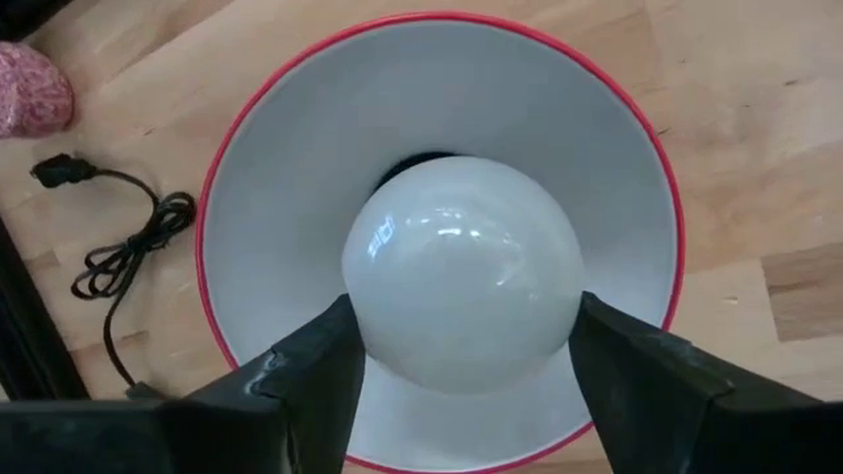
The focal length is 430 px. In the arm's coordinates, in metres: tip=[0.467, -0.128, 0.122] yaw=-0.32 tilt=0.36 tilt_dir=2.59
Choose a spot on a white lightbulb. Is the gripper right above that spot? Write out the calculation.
White lightbulb: at (464, 269)
Where the gripper would land: (469, 310)
Gap right in the picture ≈ 0.004 m
Gap up in the picture ≈ 0.018 m
Picture right, in the arm's axes = (cos(yaw), sin(yaw)) = (cos(-0.32), sin(-0.32)) = (0.949, -0.315)
Picture up, in the arm's axes = (-sin(yaw), cos(yaw)) = (0.315, 0.949)
Move = gap right * picture right + gap up * picture up = 0.004 * (0.949, -0.315) + 0.018 * (0.315, 0.949) = (0.009, 0.016) m
New position = tip + move = (0.467, -0.128) + (0.009, 0.016) = (0.476, -0.112) m
Distance to move = sqrt(0.009^2 + 0.016^2) = 0.018 m
Lined up (within 0.02 m)? 0.018 < 0.02, so yes
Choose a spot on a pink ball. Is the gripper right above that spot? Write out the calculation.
Pink ball: at (32, 86)
Where the gripper would land: (469, 310)
Gap right in the picture ≈ -0.331 m
Gap up in the picture ≈ 0.067 m
Picture right, in the arm's axes = (cos(yaw), sin(yaw)) = (cos(-0.32), sin(-0.32)) = (0.949, -0.315)
Picture up, in the arm's axes = (-sin(yaw), cos(yaw)) = (0.315, 0.949)
Move = gap right * picture right + gap up * picture up = -0.331 * (0.949, -0.315) + 0.067 * (0.315, 0.949) = (-0.293, 0.168) m
New position = tip + move = (0.467, -0.128) + (-0.293, 0.168) = (0.174, 0.040) m
Distance to move = sqrt((-0.293)^2 + 0.168^2) = 0.338 m
Lined up (within 0.02 m)? 0.338 >= 0.02, so no
